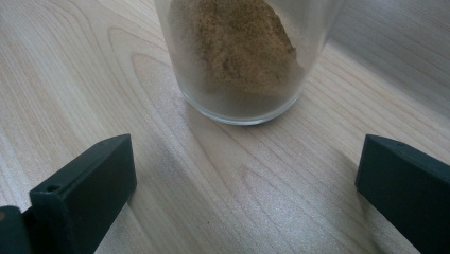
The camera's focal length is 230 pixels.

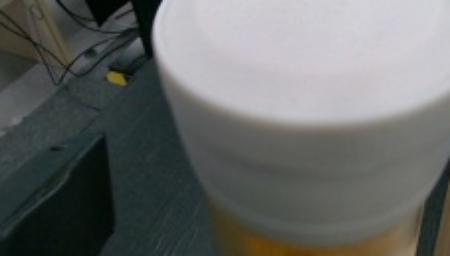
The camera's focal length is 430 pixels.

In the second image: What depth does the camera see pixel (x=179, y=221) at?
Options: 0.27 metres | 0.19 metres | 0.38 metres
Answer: 0.27 metres
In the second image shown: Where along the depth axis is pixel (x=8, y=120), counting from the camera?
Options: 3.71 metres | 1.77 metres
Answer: 1.77 metres
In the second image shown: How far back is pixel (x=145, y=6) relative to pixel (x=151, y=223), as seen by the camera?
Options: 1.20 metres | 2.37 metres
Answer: 1.20 metres
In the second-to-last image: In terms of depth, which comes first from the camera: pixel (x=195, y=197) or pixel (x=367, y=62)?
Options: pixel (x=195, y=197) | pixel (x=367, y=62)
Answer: pixel (x=195, y=197)
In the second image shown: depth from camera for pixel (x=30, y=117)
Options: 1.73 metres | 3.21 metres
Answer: 1.73 metres
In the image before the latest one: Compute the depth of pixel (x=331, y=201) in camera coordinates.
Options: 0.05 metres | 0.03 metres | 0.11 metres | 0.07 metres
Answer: 0.07 metres
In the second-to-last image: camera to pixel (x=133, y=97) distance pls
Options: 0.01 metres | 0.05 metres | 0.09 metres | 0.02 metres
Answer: 0.09 metres
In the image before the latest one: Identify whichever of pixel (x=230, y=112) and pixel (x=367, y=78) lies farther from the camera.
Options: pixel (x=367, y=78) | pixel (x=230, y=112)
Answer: pixel (x=367, y=78)
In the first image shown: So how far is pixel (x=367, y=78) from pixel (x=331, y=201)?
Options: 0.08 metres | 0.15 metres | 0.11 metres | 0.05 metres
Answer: 0.05 metres
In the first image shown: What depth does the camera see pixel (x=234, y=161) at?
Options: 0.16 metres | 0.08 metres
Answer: 0.08 metres
